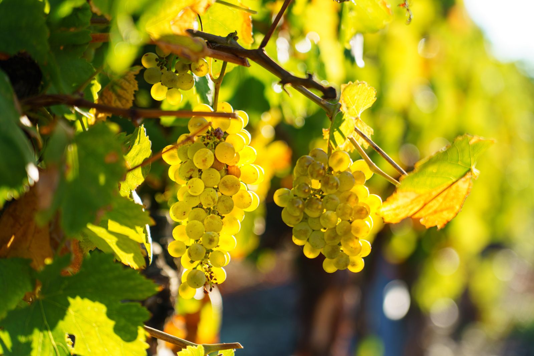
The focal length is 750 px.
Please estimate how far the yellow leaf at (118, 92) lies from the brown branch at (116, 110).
0.183 m
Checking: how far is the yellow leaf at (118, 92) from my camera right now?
0.626 m
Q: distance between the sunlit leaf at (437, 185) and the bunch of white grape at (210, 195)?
0.167 m
